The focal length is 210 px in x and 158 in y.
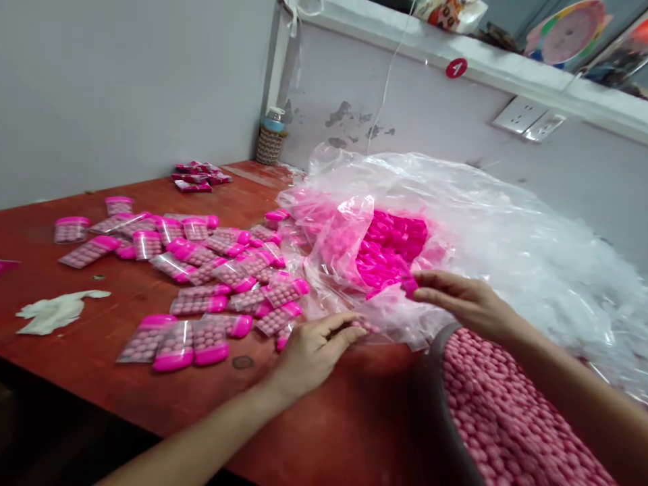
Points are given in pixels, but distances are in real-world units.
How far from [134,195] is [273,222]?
33.0cm

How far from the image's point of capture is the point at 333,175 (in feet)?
1.891

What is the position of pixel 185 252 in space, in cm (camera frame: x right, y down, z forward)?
(-23.5, 2.1, 36.9)

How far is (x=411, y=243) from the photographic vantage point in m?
0.537

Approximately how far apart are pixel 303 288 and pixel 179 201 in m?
0.438

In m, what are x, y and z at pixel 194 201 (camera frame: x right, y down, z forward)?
(-0.329, -0.142, 0.552)

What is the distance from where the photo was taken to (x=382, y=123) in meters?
0.677

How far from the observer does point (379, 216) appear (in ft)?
1.841

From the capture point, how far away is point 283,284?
1.188 ft

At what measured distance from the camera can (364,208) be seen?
0.430 m

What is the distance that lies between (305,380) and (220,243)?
337 mm

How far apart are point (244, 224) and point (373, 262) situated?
1.097 ft

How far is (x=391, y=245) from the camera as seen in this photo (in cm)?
56.6

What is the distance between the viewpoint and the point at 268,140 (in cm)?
74.9

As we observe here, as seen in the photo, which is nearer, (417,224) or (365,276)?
(365,276)

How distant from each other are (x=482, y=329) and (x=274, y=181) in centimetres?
77.2

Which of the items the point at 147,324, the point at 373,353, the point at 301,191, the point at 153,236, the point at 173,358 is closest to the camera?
the point at 173,358

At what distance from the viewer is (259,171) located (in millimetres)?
795

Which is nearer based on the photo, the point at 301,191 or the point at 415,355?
the point at 415,355

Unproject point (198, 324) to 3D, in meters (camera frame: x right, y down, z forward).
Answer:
(-0.177, 0.153, 0.309)

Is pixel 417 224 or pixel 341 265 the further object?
pixel 417 224

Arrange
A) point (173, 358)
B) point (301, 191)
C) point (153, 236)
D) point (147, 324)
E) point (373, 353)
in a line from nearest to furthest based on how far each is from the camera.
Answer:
point (173, 358) < point (147, 324) < point (373, 353) < point (153, 236) < point (301, 191)

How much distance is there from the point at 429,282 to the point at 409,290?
0.088 ft
